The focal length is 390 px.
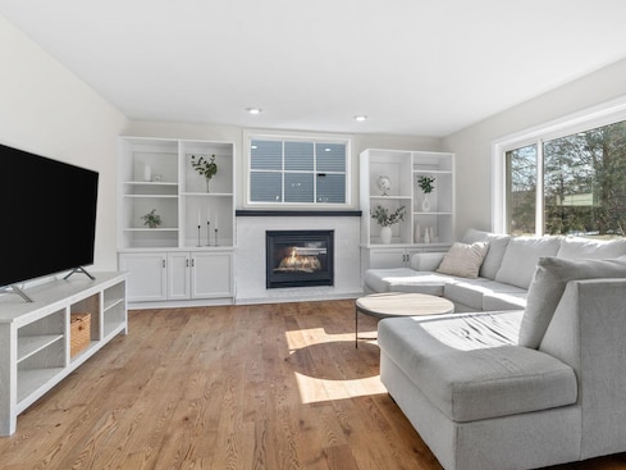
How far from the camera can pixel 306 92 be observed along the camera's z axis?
12.5ft

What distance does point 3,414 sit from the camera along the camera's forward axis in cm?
210

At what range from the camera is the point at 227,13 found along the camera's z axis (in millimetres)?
2404

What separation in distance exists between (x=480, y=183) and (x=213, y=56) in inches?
137

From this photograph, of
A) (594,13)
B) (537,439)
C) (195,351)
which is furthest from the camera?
(195,351)

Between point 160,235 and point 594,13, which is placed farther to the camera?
point 160,235

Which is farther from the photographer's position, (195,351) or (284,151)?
(284,151)

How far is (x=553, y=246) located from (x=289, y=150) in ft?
11.5

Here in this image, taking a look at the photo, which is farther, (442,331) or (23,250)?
(23,250)

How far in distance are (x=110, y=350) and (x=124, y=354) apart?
0.19 metres

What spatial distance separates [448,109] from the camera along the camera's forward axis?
14.0 ft

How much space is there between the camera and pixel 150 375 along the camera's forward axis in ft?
9.21

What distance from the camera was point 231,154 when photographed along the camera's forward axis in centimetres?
523

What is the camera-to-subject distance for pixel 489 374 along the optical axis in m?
1.46

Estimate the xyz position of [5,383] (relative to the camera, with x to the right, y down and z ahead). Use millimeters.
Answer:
(-1478, 717, 2079)

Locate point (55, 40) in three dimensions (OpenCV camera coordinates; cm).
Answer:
(-179, -137, 289)

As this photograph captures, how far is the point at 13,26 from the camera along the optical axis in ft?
8.85

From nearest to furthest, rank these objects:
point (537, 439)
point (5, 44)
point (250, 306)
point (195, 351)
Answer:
point (537, 439) → point (5, 44) → point (195, 351) → point (250, 306)

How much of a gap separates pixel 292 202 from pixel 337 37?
302 cm

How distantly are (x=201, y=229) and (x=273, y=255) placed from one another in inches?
38.4

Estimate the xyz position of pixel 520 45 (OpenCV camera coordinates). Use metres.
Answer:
(1.50, -1.36, 2.64)

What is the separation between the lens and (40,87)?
121 inches

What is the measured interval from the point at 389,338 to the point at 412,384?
0.28 metres
